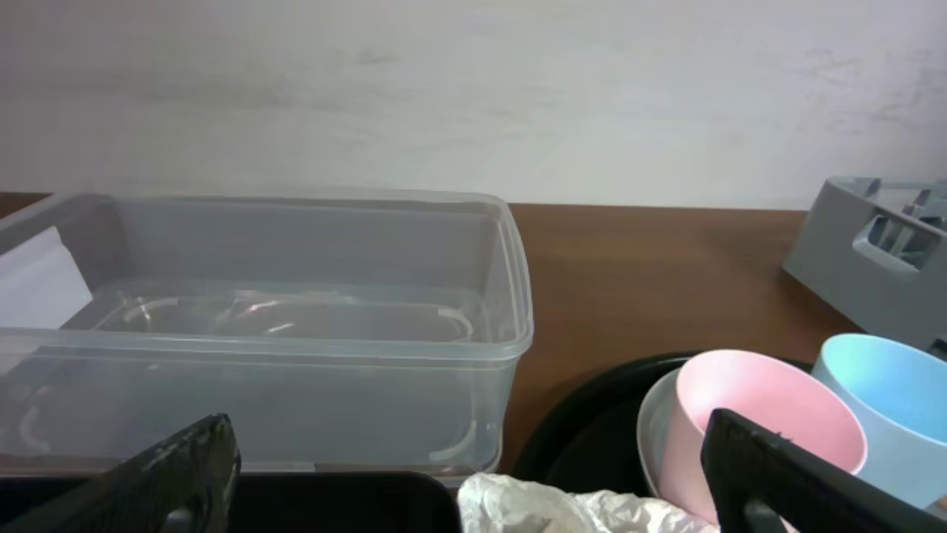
Is the separation between the pink cup at pixel [745, 382] and the tool tip below 100 millimetres? Yes or no? Answer: No.
How far is the light-blue cup at pixel [885, 378] laterally from where the fingertips are in millimeters? Answer: Probably 229 millimetres right.
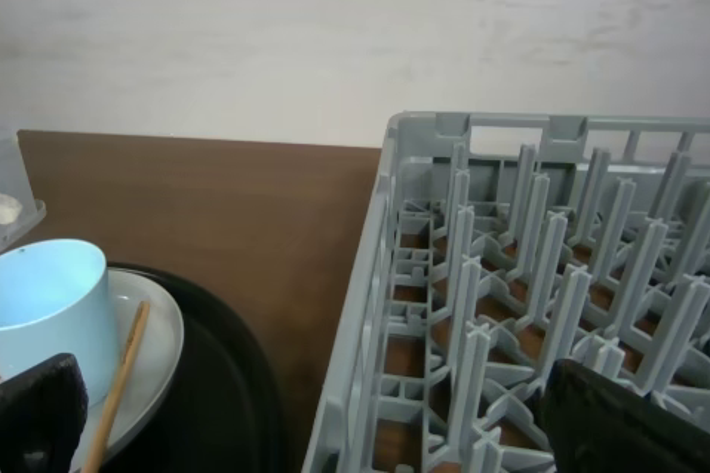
Is the separation between the light-blue cup and the tool tip below 520 millimetres? Yes or no? Answer: Yes.
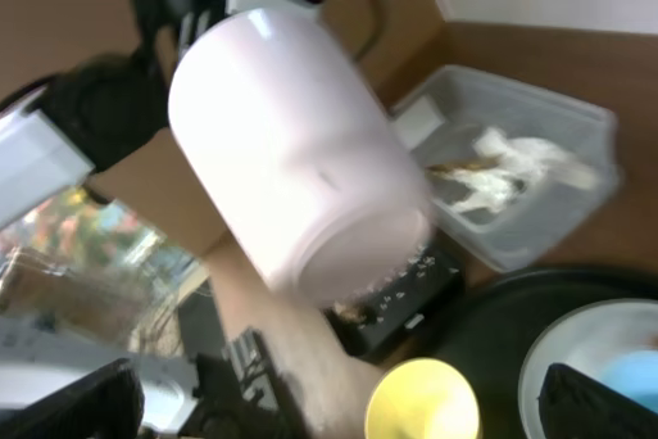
Is the separation between the plate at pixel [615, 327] and the tool tip below 200 millimetres? Yes or no? Answer: No.
